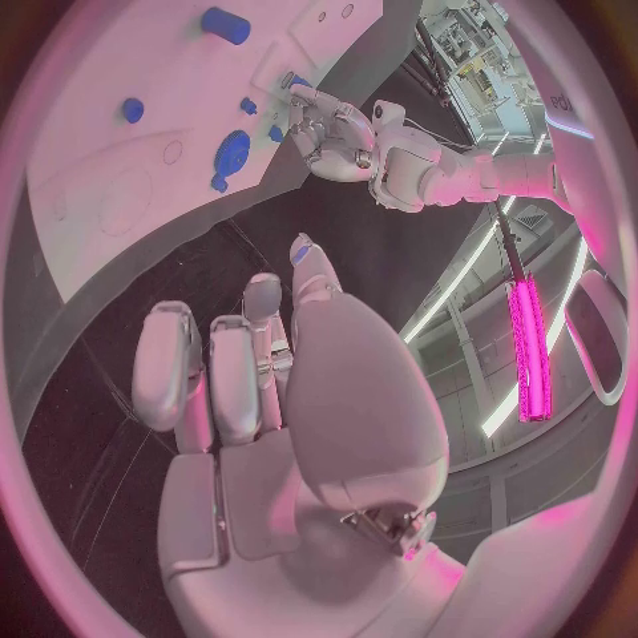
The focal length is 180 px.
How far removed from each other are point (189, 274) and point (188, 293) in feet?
0.198

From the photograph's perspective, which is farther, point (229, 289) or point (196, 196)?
point (229, 289)

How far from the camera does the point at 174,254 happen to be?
0.554 metres

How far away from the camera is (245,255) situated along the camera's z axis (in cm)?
78.5

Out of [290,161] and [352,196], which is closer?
[290,161]

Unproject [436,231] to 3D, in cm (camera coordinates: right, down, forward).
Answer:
(90.7, -51.2, 107.5)

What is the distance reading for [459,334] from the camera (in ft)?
6.866

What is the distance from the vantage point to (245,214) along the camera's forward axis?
777 mm

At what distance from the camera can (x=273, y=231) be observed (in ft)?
2.942

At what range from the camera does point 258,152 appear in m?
0.266

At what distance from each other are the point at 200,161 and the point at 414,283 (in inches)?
55.20

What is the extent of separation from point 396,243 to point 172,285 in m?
1.291

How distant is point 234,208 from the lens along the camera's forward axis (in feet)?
1.151

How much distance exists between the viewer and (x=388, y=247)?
113.2 centimetres

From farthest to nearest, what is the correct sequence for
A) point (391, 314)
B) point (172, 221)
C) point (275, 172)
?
point (391, 314) → point (275, 172) → point (172, 221)

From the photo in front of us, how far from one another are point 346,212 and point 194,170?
101.9cm

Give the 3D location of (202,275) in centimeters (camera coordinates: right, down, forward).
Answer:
(-45.8, -14.4, 65.4)
